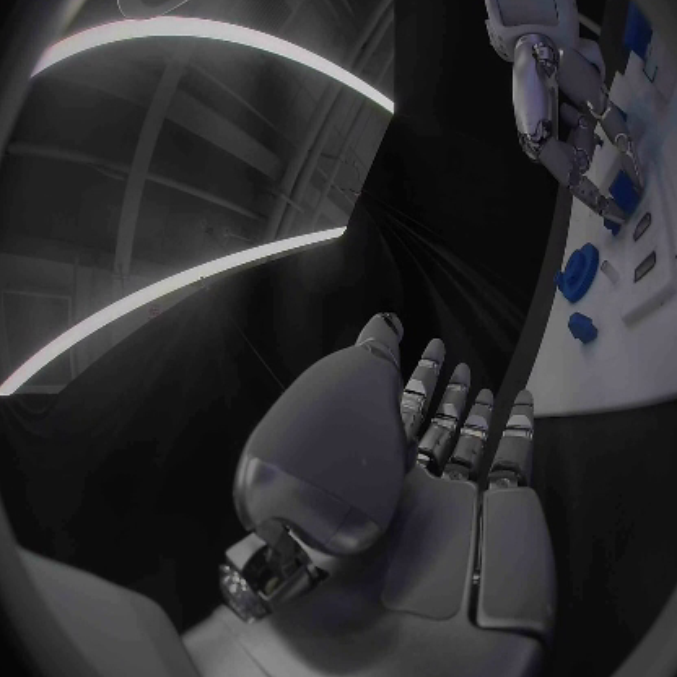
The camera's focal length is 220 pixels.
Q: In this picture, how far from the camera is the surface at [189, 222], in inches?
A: ~76.7in
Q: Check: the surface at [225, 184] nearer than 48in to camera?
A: No
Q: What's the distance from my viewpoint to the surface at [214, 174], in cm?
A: ~183.0cm
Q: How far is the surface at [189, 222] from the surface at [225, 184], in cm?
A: ~48.7cm
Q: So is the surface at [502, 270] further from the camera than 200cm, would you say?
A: No
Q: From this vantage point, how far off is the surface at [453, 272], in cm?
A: ~108.5cm
